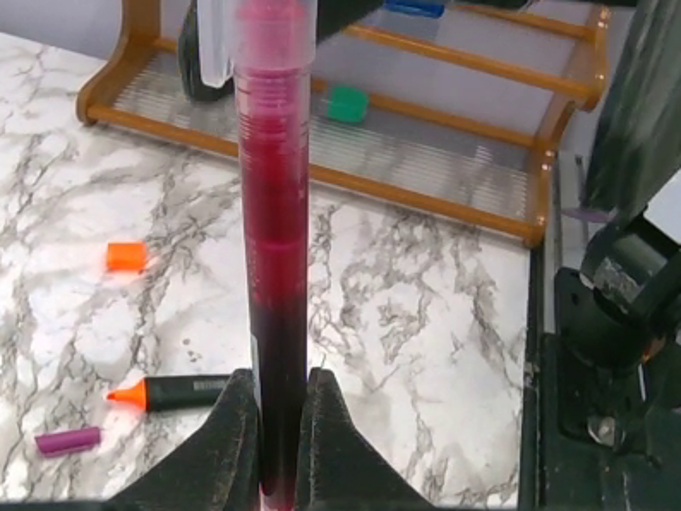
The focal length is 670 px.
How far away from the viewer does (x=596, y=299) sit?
21.66 inches

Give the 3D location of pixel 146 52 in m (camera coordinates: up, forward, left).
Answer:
(0.240, 0.806, 0.231)

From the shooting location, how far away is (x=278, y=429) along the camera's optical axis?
11.7cm

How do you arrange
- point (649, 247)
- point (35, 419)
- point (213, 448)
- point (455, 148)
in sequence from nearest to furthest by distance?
point (213, 448), point (35, 419), point (649, 247), point (455, 148)

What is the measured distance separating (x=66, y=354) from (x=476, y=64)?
0.433 m

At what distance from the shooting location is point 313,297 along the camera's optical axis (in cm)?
59.1

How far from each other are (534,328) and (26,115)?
56.2cm

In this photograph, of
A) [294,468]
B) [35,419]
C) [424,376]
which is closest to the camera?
[294,468]

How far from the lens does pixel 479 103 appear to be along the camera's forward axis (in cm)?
80.5

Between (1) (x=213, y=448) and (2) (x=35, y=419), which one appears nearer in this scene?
(1) (x=213, y=448)

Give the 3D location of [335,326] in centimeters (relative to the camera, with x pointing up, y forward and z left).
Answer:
(-6.1, 57.0, 0.5)

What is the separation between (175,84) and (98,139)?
13.4 centimetres

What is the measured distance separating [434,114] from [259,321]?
73.8cm

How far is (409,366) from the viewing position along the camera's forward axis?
1.810 ft

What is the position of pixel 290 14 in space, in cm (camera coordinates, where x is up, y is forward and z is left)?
(3.0, 8.4, 0.6)

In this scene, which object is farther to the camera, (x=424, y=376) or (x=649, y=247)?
(x=424, y=376)

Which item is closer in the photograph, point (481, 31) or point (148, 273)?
point (148, 273)

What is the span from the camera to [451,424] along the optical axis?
517mm

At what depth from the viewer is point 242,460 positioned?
9.3cm

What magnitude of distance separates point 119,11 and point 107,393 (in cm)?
53.3

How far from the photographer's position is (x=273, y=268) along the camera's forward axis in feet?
0.336

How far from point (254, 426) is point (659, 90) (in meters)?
0.077

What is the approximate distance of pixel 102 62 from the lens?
81.7cm
